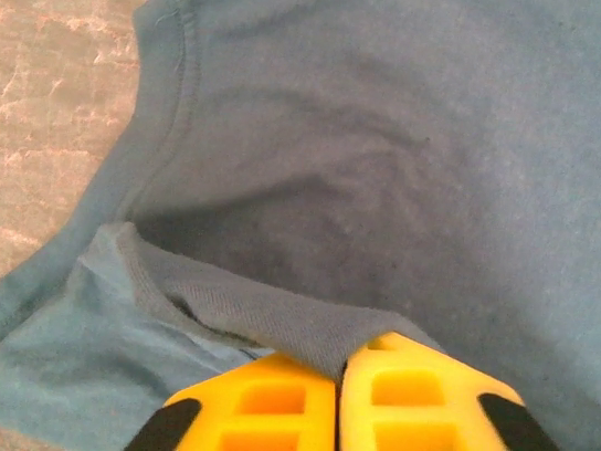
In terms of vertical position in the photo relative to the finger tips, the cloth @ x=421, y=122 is further up.
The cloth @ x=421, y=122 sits 5.1 in from the gripper's fingertips.
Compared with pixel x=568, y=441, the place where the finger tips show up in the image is higher.
